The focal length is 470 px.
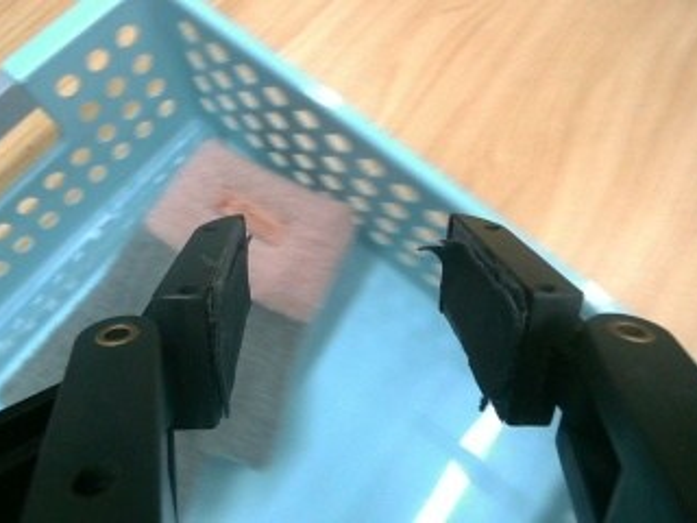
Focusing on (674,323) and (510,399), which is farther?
(674,323)

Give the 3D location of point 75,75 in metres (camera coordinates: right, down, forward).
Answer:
(-0.102, -0.070, 0.169)

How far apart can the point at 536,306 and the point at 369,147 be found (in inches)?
3.85

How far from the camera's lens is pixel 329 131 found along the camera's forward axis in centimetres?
17.0

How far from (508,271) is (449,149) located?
0.596ft

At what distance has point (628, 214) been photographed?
252mm

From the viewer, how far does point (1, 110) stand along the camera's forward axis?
15.6 cm

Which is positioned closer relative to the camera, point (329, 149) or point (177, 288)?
point (177, 288)

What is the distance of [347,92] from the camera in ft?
0.858

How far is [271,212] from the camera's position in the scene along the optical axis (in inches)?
8.03

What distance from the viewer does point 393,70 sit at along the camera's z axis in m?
0.266

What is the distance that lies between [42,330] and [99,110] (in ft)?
0.351

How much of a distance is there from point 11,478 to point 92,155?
0.565ft

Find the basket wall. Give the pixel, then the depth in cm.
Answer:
(127, 99), 19.6 cm

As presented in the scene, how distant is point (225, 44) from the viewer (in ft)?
0.551

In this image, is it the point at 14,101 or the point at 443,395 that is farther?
the point at 443,395

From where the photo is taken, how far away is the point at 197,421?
0.263ft

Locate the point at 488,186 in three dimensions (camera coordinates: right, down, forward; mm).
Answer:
(72, -39, 251)
